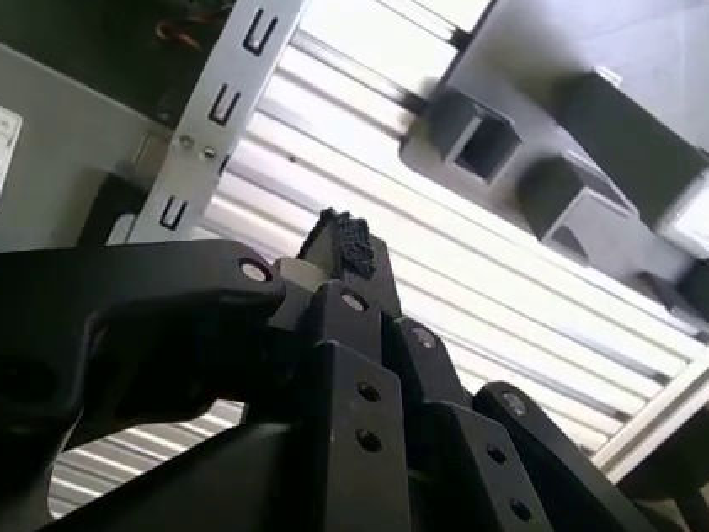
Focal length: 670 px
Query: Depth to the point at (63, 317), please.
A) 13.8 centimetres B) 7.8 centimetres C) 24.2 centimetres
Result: B
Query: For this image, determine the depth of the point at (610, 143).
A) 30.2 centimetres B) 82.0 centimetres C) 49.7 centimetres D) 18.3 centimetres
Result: A
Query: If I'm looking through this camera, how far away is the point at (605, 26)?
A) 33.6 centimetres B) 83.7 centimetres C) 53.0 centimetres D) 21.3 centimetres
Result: A
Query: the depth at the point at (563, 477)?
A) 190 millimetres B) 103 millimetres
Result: B
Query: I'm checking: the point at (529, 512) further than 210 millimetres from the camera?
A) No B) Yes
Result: A
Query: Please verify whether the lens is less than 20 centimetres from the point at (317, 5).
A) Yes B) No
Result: B
